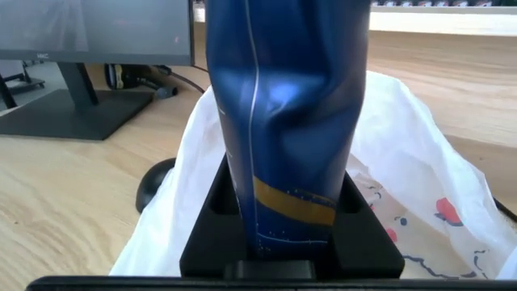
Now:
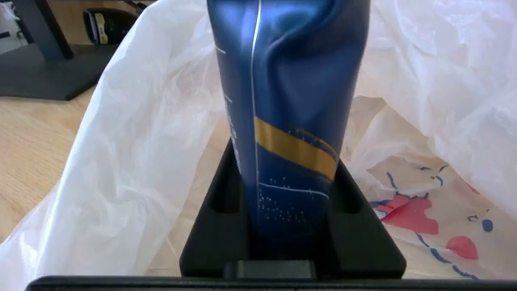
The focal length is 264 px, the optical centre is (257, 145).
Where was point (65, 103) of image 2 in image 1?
[101, 143]
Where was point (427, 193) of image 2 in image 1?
[372, 203]
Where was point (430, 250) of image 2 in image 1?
hidden
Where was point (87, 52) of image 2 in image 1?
[110, 98]
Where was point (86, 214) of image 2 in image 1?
[182, 212]
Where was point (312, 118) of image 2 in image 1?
on the gripper
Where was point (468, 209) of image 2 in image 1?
[394, 213]
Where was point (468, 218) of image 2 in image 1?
[395, 218]
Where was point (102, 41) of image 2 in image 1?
[119, 86]
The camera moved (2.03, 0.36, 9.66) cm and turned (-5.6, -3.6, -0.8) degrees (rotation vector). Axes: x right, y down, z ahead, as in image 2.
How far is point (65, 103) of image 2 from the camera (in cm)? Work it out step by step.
Match in image 1: (101, 143)
Lens distortion: small
Corrected for the turn = (101, 143) rotated by (5.6, 3.6, 0.8) degrees = (122, 116)
Disparity in x = 122 - 65 = 57 px
Pixels from centre = 122 - 257 = -135 px
Depth = (focal length * move right - pixels from centre * move ahead) / disparity = (264 * 2.03 - (-135) * 9.66) / 57 = (535.92 - (-1304.1)) / 57 = 1840.02 / 57 = 32.3 cm
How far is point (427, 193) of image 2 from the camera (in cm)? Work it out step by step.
Match in image 1: (372, 203)
Lens distortion: small
Corrected for the turn = (372, 203) rotated by (5.6, 3.6, 0.8) degrees = (389, 179)
Disparity in x = 389 - 427 = -38 px
Pixels from centre = 389 - 257 = 132 px
Depth = (focal length * move right - pixels from centre * move ahead) / disparity = (264 * 2.03 - 132 * 9.66) / (-38) = (535.92 - 1275.12) / (-38) = -739.2 / (-38) = 19.5 cm
